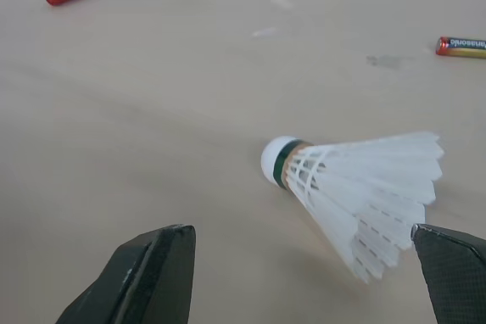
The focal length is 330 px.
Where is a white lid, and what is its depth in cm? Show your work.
Location: (273, 148)
Opposite edges: (266, 176), (284, 135)
Size in the image = √((284 - 266)² + (176 - 135)²) = 45 px
True size ≈ 2.5 cm
Distance = focal length × true size / size in the image = 330 × 2.5 / 45 = 18.3 cm
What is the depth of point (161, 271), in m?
0.069
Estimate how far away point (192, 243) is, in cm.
9.8
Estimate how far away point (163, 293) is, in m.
0.068
